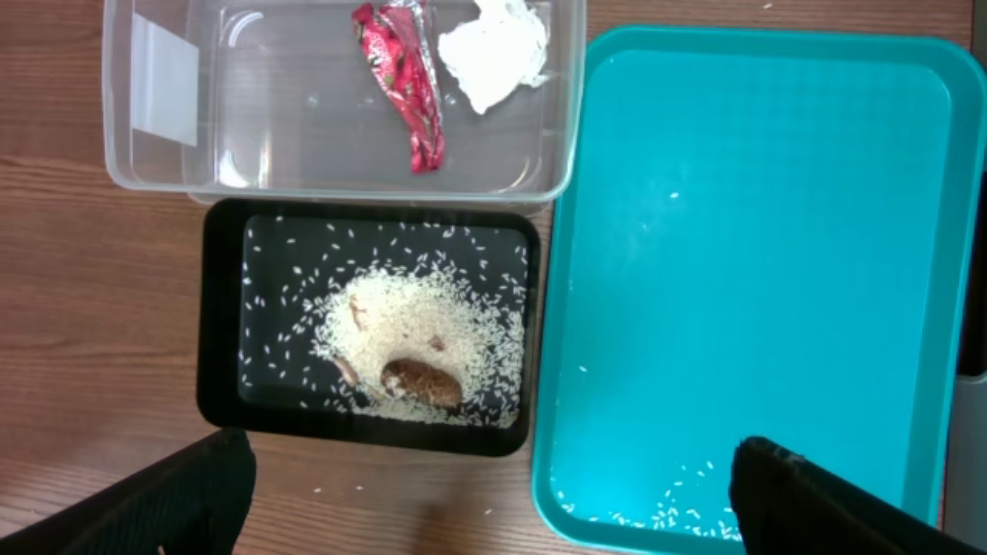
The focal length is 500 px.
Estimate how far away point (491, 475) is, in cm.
42.0
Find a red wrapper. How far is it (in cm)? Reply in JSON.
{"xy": [404, 77], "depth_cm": 39.0}
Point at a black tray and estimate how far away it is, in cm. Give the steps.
Pixel: (227, 322)
Endpoints: (201, 317), (540, 337)
Apparent span = sqrt((540 - 201)**2 + (337 - 317)**2) = 340 px
Real span ~ 27.3 cm
Distance from the camera = focal length * real span / apparent span = 500 * 27.3 / 340 = 40.1 cm
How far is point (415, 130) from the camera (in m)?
0.40
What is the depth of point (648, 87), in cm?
39.5
